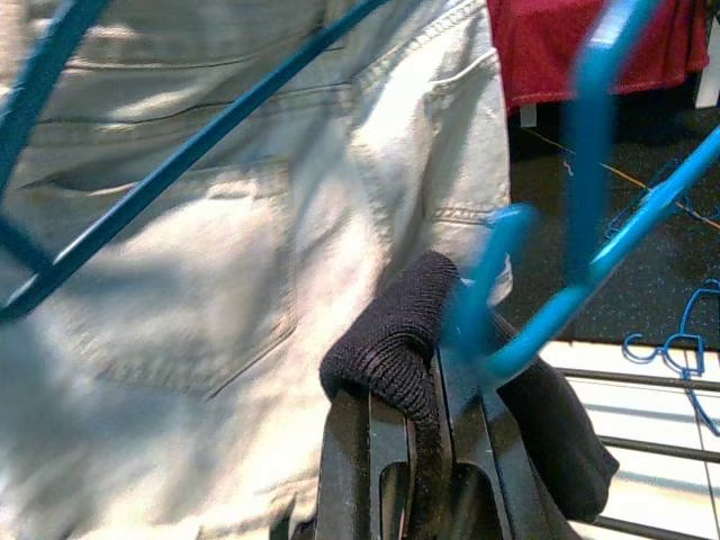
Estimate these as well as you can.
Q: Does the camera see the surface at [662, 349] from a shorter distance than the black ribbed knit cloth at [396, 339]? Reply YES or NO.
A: NO
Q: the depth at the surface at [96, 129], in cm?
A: 17.9 centimetres
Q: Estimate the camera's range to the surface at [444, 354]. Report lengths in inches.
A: 3.5 inches
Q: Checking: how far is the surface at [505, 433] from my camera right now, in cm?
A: 7.7 centimetres
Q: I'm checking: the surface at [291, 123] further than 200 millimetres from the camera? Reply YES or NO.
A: YES
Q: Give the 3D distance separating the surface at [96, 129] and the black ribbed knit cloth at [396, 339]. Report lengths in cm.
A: 16.0 centimetres
